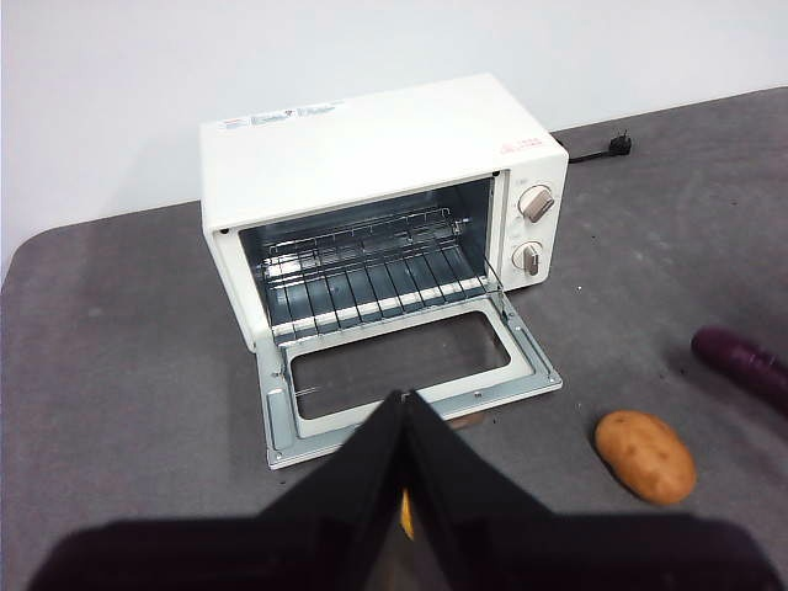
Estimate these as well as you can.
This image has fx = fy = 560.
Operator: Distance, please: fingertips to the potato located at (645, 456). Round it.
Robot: 42 centimeters.
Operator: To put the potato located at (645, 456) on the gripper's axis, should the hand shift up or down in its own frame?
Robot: Down.
